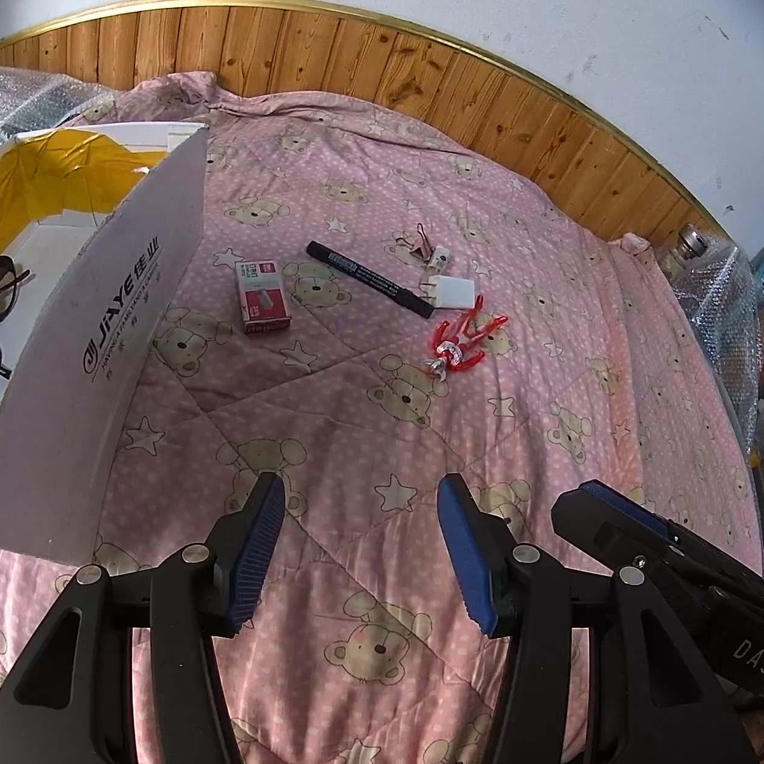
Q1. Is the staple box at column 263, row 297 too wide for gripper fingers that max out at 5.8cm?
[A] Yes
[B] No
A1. B

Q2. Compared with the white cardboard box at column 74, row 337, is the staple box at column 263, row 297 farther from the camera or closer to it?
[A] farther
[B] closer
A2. A

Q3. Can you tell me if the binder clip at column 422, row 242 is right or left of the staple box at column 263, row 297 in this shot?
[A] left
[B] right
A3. B

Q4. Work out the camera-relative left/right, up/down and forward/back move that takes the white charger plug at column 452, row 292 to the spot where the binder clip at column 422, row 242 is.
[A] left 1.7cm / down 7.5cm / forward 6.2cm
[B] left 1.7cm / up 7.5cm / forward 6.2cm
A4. B

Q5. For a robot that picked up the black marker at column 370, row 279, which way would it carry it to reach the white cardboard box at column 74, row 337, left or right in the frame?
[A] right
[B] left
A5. B

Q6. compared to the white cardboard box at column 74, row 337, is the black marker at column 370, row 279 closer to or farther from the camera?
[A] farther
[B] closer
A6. A

